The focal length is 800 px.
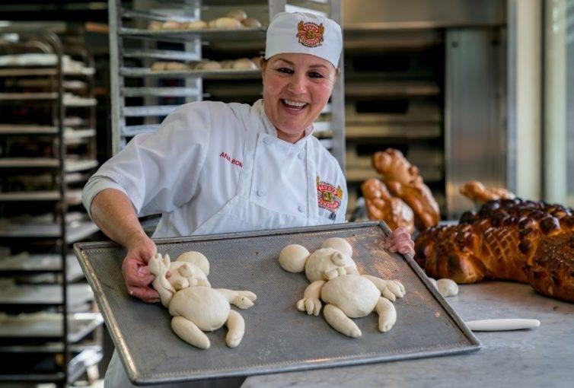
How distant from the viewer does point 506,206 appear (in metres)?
2.35

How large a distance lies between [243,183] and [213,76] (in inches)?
44.8

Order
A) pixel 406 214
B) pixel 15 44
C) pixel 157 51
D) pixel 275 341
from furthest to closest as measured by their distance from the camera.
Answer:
pixel 15 44 → pixel 157 51 → pixel 406 214 → pixel 275 341

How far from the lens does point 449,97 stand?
176 inches

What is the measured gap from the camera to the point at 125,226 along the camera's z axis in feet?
5.57

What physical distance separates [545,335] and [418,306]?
0.90 feet

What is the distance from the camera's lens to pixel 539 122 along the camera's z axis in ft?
15.6

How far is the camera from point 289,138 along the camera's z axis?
2.17m

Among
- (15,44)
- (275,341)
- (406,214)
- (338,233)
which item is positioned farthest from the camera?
(15,44)

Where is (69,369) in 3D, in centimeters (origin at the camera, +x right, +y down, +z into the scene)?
(-123, 99, 450)

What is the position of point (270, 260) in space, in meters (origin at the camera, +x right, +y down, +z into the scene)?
(-0.04, 0.15, 1.77)

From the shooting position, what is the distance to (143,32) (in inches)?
117

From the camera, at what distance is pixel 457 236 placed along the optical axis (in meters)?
2.18

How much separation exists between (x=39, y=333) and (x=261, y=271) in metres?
3.13

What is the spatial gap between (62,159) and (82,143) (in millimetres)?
882

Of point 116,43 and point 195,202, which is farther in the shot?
point 116,43

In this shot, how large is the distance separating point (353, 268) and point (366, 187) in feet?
3.34

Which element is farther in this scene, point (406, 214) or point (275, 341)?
point (406, 214)

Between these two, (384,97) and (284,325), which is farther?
(384,97)

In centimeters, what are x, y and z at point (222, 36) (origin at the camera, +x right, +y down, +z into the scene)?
(-25, -60, 304)

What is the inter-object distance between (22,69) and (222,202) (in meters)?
2.94

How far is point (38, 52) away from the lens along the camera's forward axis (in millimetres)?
4684

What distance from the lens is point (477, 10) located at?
4.47m
